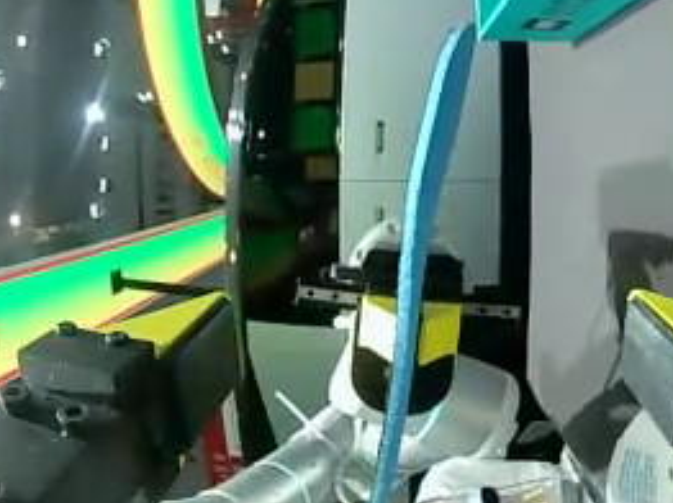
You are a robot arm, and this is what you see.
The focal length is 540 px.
> Tell me if the point at (597, 460) is farther away than the point at (515, 152). Yes or no?
no
> Say the depth of the point at (273, 180). Reply in plain English.
The camera sees the point at (273, 180) at a depth of 282 cm.
> depth check: the point at (450, 21) vs the point at (83, 157), which is farther
Reply in plain English.
Between the point at (450, 21) and the point at (83, 157), the more distant from the lens is the point at (83, 157).
